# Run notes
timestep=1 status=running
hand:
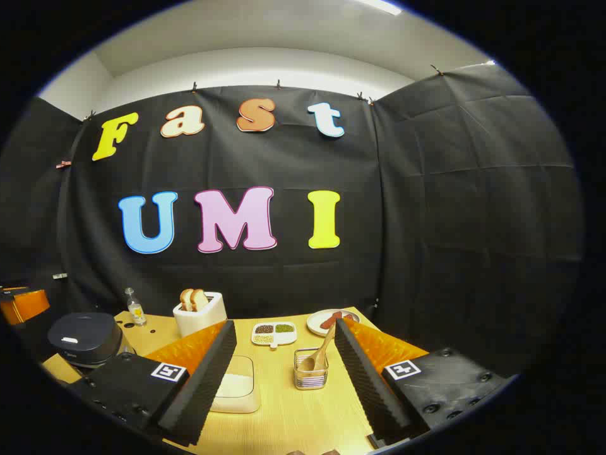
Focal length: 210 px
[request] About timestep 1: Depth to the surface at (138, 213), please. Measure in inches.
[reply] Maybe 27.7 in.
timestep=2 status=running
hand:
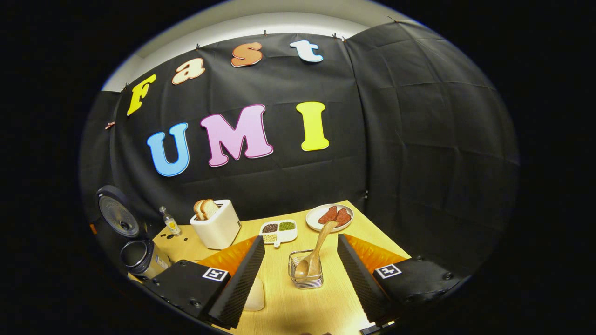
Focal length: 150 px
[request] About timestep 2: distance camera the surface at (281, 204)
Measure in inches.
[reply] Maybe 32.7 in.
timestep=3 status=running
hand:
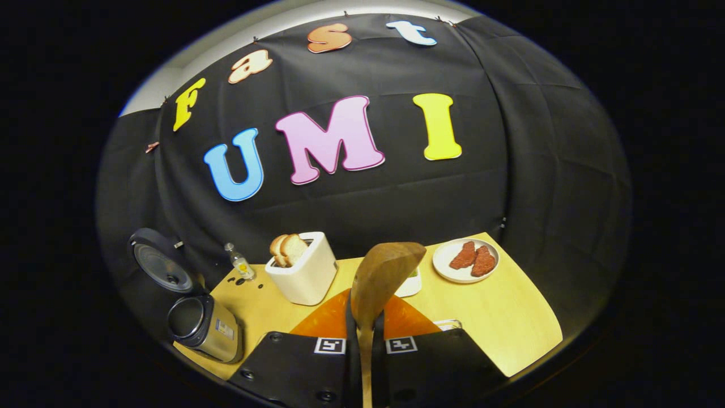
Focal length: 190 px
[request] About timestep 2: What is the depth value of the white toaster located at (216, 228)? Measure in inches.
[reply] About 17.5 in.
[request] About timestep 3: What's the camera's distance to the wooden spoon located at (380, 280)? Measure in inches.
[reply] Looks like 3.1 in.
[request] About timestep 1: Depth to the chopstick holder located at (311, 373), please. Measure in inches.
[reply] I'd estimate 12.7 in.
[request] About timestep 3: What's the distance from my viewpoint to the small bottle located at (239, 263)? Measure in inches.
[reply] About 21.6 in.
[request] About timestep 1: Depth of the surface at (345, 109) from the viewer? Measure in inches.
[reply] 42.5 in or so.
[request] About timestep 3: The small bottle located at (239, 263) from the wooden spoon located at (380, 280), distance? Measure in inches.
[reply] I get 27.7 in.
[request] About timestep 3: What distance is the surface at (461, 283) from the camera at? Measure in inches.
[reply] That's 15.2 in.
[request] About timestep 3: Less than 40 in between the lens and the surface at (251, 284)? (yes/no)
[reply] yes
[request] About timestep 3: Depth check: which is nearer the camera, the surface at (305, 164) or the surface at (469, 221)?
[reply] Looks like the surface at (305, 164).
